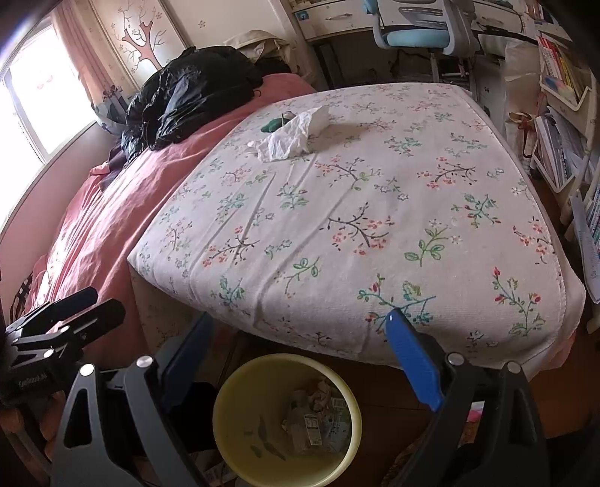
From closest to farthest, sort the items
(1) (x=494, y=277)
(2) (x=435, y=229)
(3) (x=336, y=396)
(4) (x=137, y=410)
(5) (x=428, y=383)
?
(4) (x=137, y=410), (5) (x=428, y=383), (1) (x=494, y=277), (2) (x=435, y=229), (3) (x=336, y=396)

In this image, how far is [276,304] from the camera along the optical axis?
0.159 metres

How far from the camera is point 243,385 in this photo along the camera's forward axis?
0.316m

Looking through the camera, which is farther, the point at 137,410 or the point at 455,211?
the point at 455,211

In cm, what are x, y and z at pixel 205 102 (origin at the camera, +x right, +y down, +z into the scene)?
(-24.4, -38.9, 47.1)

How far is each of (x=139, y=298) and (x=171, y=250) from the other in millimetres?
132

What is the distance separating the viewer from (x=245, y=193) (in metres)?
0.264

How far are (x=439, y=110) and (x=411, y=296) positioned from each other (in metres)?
0.308

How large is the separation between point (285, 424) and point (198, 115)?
760mm

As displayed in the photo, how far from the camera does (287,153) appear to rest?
27.9cm

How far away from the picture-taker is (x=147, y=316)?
11.72 inches

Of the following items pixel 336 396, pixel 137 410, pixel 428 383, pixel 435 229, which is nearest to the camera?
pixel 137 410

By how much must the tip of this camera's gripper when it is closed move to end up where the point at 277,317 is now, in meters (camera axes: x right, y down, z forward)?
(-0.018, 0.012, 0.037)

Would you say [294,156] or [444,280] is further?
[294,156]

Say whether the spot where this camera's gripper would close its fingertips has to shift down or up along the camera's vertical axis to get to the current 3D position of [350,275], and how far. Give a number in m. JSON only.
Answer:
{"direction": "up", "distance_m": 0.021}

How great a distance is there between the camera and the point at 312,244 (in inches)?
6.95

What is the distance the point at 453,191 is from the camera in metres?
0.157

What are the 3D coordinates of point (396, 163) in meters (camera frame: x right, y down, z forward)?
(0.097, -0.088, 0.204)

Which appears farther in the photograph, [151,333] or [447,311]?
[151,333]

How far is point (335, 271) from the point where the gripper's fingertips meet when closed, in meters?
0.040

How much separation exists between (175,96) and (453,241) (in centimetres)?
80.2

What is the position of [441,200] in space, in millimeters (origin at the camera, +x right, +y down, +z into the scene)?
(113, -41, 156)

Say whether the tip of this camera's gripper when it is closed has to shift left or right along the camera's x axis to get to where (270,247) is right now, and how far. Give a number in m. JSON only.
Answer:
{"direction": "left", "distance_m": 0.025}

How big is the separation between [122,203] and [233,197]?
274 mm

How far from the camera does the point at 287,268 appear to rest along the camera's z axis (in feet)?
0.555

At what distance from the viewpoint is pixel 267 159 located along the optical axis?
0.982ft

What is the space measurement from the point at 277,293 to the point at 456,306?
4.61 inches
